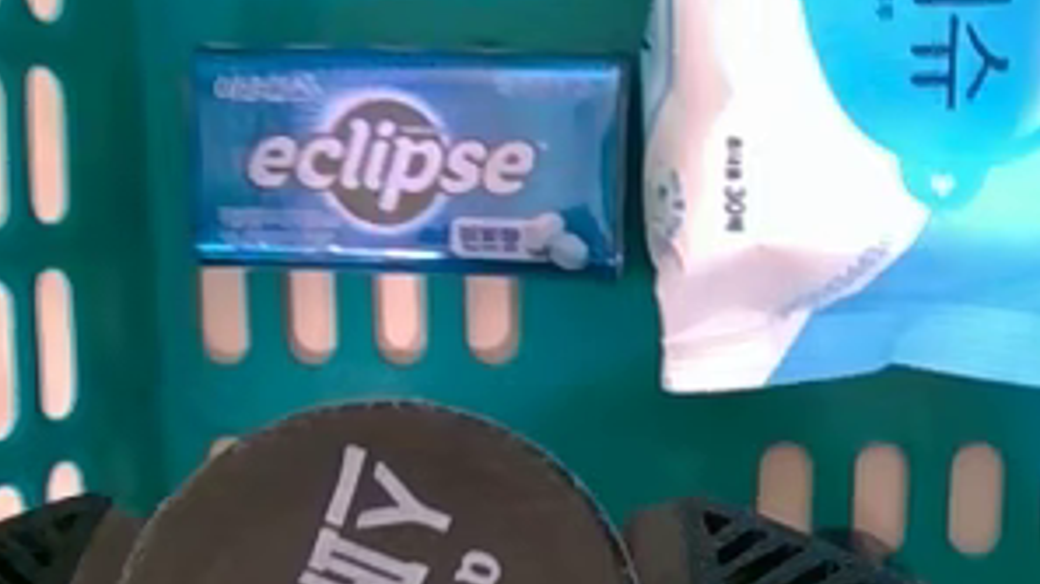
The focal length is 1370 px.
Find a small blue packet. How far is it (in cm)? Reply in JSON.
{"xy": [337, 159], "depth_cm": 23.7}
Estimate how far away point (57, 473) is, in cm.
23.9
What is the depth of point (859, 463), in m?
0.26
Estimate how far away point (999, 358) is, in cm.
22.8
